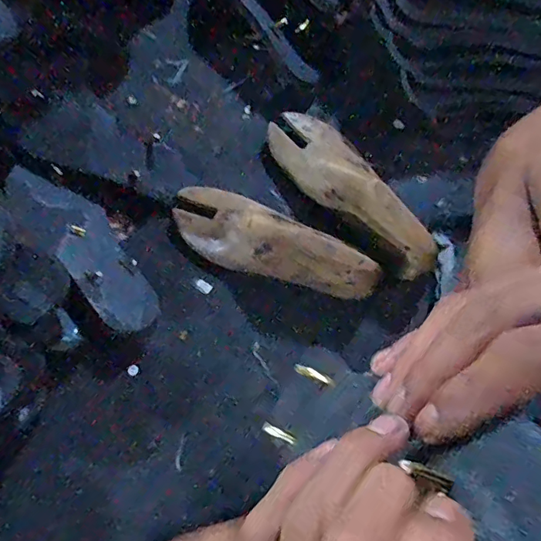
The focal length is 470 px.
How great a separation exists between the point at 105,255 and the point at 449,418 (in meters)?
0.426

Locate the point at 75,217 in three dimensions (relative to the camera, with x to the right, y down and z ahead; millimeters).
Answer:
(-218, -59, 522)

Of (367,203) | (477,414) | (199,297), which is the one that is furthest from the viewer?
(199,297)

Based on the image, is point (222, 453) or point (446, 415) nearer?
point (446, 415)

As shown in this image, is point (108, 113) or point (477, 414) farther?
point (108, 113)

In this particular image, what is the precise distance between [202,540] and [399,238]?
352 millimetres

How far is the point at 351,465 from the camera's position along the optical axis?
0.164 meters

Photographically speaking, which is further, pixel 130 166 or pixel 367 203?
pixel 130 166

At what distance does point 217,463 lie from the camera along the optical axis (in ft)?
1.613

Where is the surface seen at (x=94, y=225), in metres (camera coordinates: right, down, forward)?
(-0.198, -0.051, 0.526)

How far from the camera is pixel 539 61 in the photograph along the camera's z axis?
1.668 ft

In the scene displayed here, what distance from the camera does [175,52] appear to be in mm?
568

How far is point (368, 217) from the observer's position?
49.2cm

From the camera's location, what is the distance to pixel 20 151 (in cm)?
51.1

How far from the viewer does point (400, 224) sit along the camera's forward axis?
46.7 centimetres

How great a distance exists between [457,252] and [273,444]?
289 mm

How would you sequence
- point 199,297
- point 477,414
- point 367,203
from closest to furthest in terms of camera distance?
point 477,414 < point 367,203 < point 199,297

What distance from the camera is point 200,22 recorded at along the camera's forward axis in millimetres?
553

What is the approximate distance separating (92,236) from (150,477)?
0.866ft

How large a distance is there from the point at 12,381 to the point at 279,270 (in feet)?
0.956

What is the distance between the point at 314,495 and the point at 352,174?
373 millimetres

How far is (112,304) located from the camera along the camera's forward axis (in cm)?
49.7

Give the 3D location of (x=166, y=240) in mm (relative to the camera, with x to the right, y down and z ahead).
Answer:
(-118, -34, 533)
